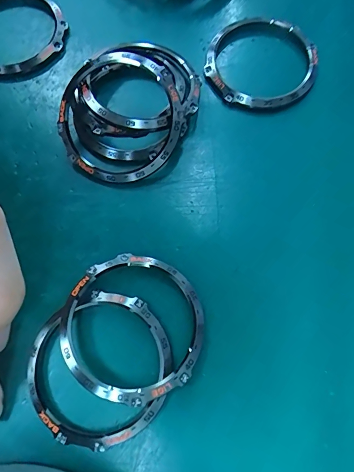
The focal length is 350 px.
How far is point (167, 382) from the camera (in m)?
0.113
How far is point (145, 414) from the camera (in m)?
0.112
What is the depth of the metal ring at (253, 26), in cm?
14.8
